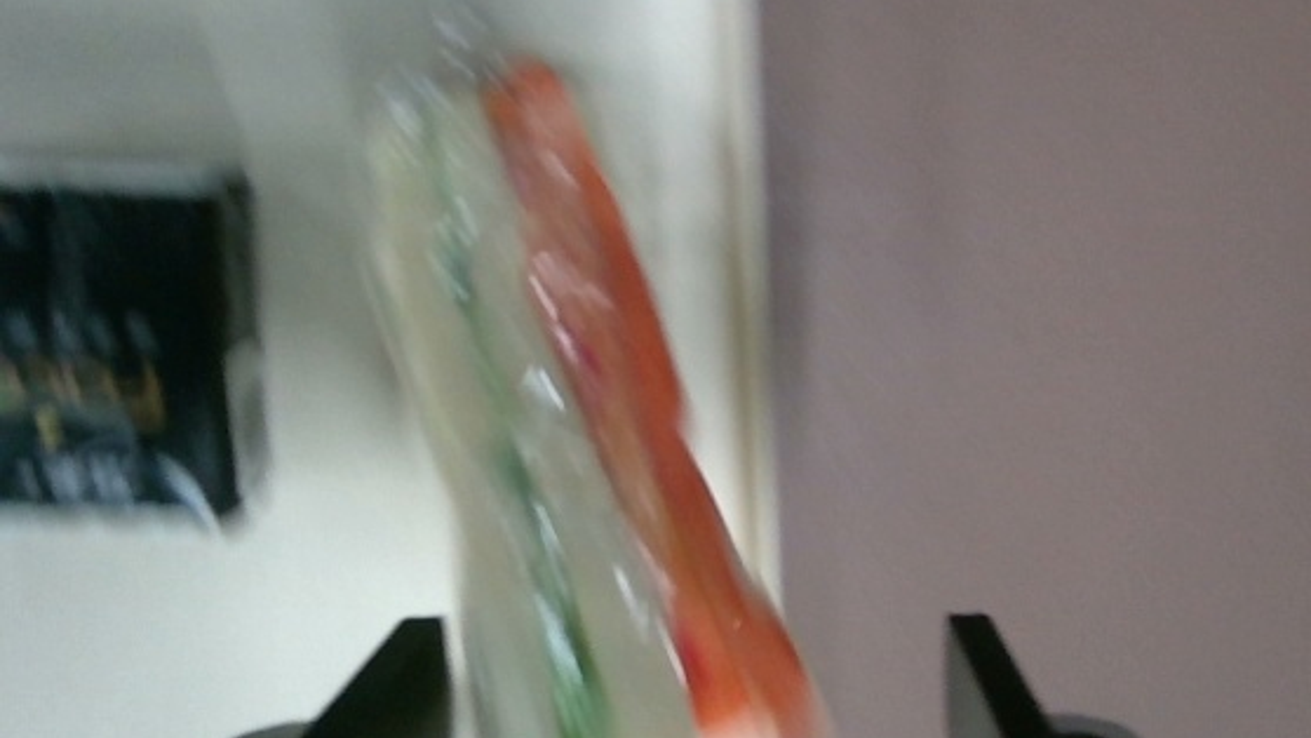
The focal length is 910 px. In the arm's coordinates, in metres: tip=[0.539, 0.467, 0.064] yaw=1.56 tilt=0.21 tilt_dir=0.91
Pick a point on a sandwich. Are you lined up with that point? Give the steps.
Sandwich: at (600, 529)
Where the gripper would land: (699, 599)
Error right in the image ≈ -0.017 m
Error up in the image ≈ 0.014 m
Image right, in the arm's axes = (cos(yaw), sin(yaw)) = (cos(1.56), sin(1.56)) = (0.011, 1.000)
Image up, in the arm's axes = (-sin(yaw), cos(yaw)) = (-1.000, 0.011)
Move = error right · image right + error up · image up = -0.017 · (0.011, 1.000) + 0.014 · (-1.000, 0.011) = (-0.014, -0.017) m
Goal = tip + move = (0.539, 0.467) + (-0.014, -0.017) = (0.525, 0.450) m
Distance to move = √((-0.014)² + (-0.017)²) = 0.022 m
Lined up (within 0.02 m)? 0.022 ≥ 0.02, so no
